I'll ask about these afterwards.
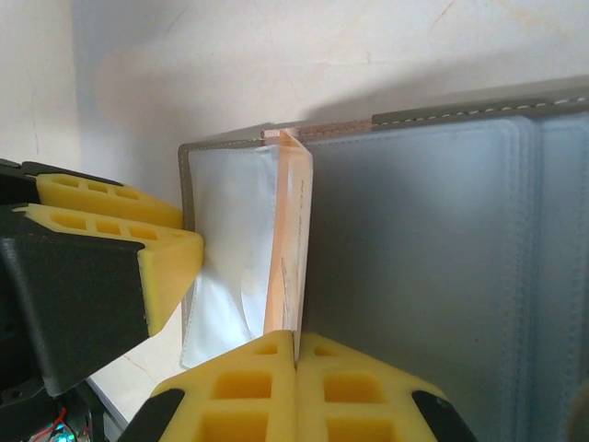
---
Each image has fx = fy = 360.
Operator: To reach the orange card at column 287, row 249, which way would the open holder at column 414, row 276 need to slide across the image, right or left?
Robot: left
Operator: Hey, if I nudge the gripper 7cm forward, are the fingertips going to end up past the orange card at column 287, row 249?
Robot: Yes
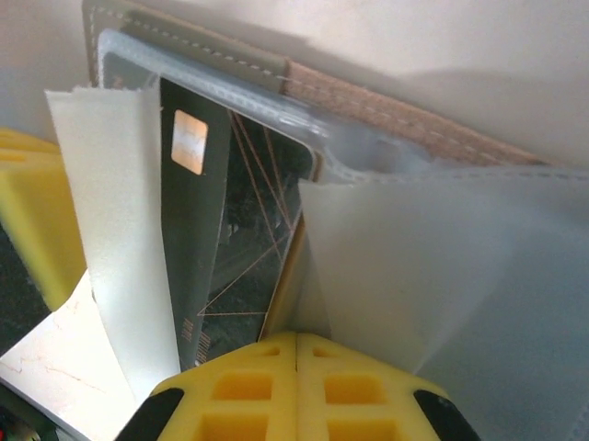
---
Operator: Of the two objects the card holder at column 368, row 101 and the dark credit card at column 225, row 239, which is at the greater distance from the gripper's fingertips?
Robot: card holder
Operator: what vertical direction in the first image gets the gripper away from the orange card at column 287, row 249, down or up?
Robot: down
